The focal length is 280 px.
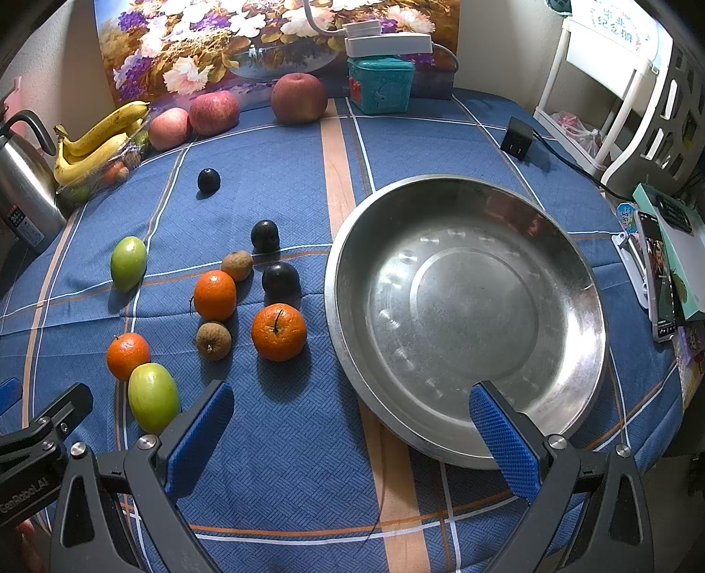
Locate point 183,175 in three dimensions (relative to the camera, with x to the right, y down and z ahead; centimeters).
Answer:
(-21.0, -14.2, 28.3)

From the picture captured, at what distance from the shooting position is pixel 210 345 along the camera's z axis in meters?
0.165

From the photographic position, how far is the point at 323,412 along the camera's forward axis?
6.41 inches

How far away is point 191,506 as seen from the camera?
0.401 feet

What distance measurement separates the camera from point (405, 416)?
0.144m

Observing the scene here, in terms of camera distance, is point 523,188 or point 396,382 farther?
point 523,188

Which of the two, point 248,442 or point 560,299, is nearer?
point 248,442

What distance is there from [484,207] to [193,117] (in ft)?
1.291

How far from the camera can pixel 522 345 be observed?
0.606 ft

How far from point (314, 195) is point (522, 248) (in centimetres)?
20.4

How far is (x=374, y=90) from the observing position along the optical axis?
1.013ft

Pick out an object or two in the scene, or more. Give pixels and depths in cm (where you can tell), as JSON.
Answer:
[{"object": "empty steel bowl", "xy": [578, 354], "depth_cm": 16.7}, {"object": "teal box", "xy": [380, 83], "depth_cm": 29.9}, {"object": "phone", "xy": [659, 281]}, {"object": "black charger", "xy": [516, 138], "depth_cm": 28.7}]

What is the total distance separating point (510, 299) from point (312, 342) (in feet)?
0.530

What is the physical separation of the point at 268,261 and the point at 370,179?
0.434ft

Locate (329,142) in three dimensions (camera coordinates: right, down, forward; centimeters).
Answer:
(-2.7, -17.1, 29.9)

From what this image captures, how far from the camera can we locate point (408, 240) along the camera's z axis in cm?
22.8

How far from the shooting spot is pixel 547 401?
0.519 feet

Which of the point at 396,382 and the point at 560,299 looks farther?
the point at 560,299
